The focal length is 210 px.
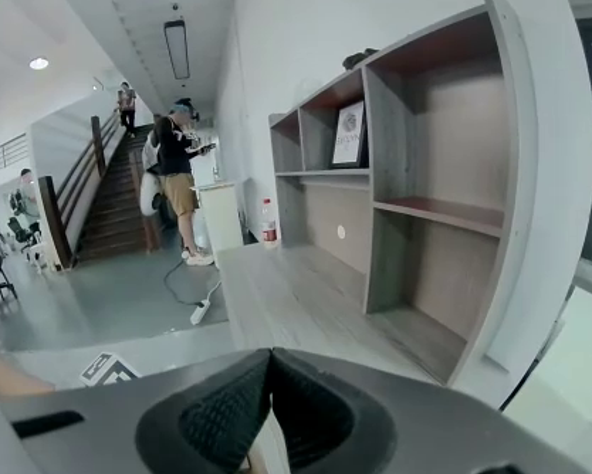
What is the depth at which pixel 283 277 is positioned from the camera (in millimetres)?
704

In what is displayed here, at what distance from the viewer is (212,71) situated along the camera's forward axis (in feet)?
8.449

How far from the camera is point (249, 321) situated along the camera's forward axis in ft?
1.639

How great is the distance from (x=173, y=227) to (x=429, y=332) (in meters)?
3.636

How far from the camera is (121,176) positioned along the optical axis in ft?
10.490

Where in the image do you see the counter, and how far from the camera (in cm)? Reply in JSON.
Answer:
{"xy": [286, 290], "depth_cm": 63.1}

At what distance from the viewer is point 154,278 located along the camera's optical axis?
1.641 metres

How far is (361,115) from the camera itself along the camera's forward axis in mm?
527

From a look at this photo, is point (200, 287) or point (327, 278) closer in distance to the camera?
point (327, 278)

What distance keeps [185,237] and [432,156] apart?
6.464 ft

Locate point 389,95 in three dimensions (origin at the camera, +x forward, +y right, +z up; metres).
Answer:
(0.374, 0.191, 0.281)

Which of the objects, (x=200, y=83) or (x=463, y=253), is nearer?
(x=463, y=253)

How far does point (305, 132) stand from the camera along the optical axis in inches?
24.85

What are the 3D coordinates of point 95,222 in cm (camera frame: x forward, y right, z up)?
(248.5, -306.0, 27.0)

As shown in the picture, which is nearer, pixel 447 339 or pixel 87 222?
pixel 447 339

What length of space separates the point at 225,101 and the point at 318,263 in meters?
2.685

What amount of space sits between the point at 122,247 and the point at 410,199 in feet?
10.437

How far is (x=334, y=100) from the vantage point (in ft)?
1.790
